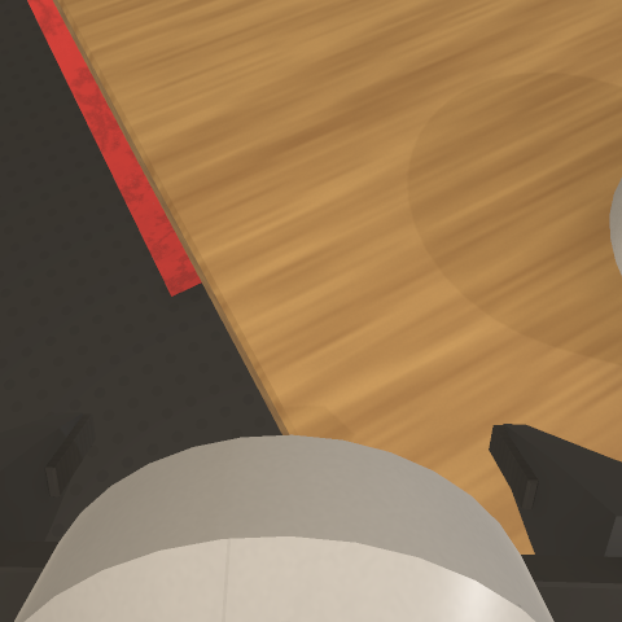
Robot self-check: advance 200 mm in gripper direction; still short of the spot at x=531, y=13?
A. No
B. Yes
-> A
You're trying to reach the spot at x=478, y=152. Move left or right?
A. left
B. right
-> B
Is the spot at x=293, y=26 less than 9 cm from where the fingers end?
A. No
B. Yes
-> A
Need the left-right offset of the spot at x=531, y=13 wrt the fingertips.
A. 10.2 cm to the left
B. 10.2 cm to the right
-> B
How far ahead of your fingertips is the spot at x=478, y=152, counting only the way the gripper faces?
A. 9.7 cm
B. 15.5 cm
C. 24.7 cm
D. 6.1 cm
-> A
